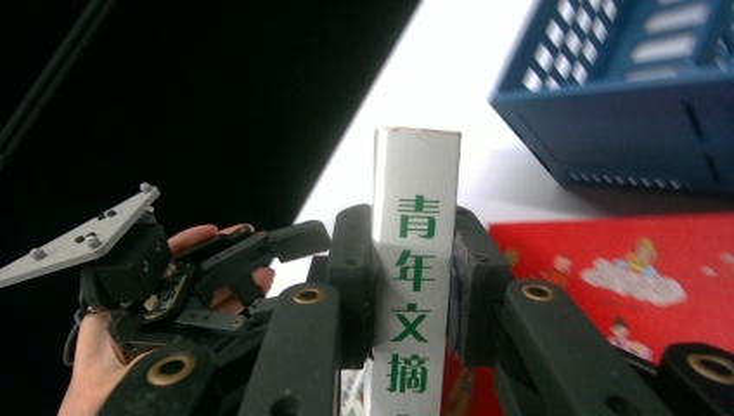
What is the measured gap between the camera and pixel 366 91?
1.38m

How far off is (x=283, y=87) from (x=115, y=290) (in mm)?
1101

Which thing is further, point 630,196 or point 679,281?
point 630,196

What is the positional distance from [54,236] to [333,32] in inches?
40.18

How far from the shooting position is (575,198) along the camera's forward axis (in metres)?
0.23

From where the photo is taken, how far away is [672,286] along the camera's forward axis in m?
0.15

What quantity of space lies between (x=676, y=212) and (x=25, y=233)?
1288 millimetres

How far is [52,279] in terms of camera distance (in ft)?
3.31

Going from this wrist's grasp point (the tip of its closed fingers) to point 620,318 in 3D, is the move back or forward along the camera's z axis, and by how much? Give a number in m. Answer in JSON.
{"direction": "forward", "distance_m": 0.045}

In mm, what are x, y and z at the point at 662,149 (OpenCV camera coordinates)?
(133, -27, 168)

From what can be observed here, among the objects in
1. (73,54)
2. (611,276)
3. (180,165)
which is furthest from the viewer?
(180,165)

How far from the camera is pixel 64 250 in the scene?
222 mm

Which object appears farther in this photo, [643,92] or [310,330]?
[643,92]

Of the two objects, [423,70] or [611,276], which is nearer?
[611,276]

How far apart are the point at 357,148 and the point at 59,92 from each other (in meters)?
0.90

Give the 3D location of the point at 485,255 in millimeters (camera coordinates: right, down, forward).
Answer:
(25, 10, 79)

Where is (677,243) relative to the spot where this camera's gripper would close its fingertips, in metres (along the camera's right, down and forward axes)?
(0.119, 0.008, 0.041)

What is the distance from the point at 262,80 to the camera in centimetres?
118.1

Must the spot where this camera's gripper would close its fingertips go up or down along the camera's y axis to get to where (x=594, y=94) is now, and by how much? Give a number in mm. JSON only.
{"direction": "up", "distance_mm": 55}

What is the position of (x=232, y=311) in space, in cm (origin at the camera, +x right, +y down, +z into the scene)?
(-9.8, 7.5, 27.5)

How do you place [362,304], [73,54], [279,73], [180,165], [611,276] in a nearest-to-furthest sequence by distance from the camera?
[362,304]
[611,276]
[73,54]
[180,165]
[279,73]

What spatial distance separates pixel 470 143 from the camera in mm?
331

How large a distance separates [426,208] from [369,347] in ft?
0.11

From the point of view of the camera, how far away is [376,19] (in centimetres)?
134.3

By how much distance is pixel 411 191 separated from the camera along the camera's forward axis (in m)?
0.09

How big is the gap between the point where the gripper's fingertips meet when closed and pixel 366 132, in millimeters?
379

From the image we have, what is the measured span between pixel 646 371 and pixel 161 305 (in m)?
0.24
